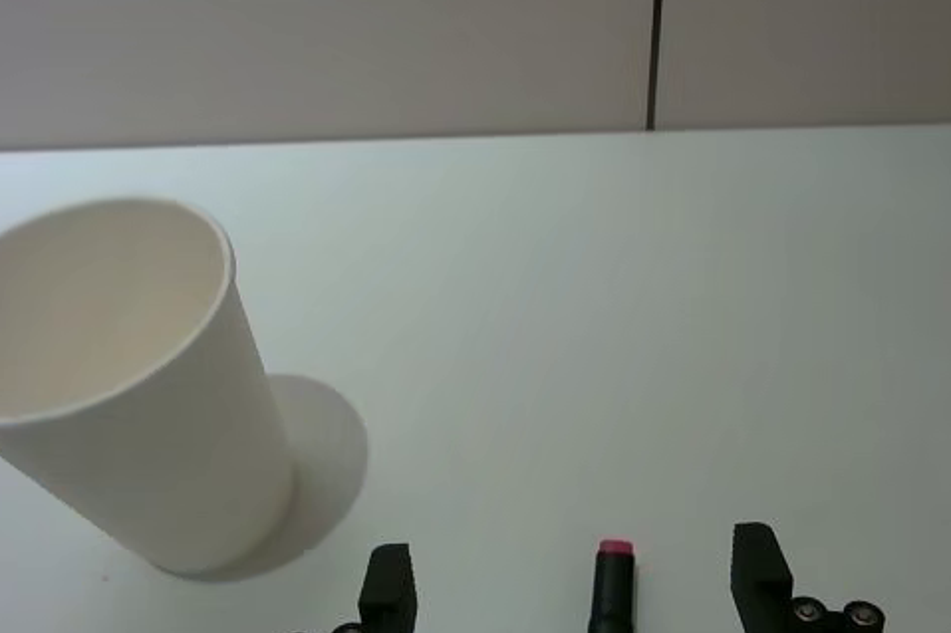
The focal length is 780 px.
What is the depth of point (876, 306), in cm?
39.7
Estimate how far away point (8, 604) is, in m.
0.307
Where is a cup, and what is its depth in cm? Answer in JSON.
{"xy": [122, 389], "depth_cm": 21.1}
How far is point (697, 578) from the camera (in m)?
0.313
